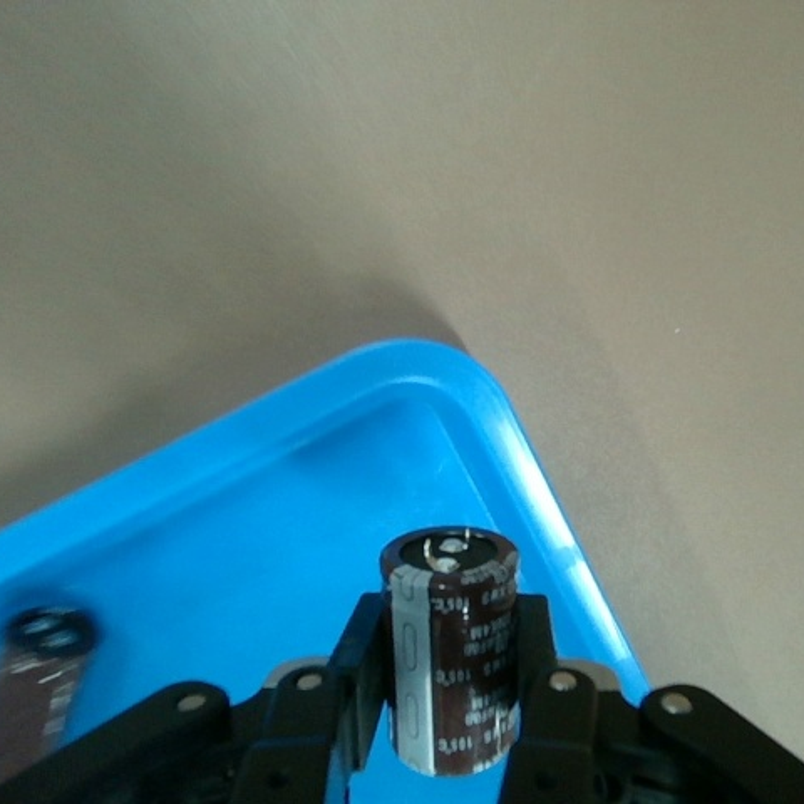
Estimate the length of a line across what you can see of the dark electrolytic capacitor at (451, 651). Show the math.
Physical size ≈ 2.5 cm
Edges: (392, 652), (514, 650)
Size in the image = √((514 − 392)² + (652 − 650)²) = 122 px
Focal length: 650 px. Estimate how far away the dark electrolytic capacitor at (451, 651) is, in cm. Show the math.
Distance from the camera = focal length × physical size / size in the image = 650 × 2.5 / 122 = 13.3 cm
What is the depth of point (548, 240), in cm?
23.0
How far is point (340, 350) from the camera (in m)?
0.23
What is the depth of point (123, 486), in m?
0.19
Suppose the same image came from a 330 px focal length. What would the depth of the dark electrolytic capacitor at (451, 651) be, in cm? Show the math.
Distance from the camera = focal length × physical size / size in the image = 330 × 2.5 / 122 = 6.8 cm
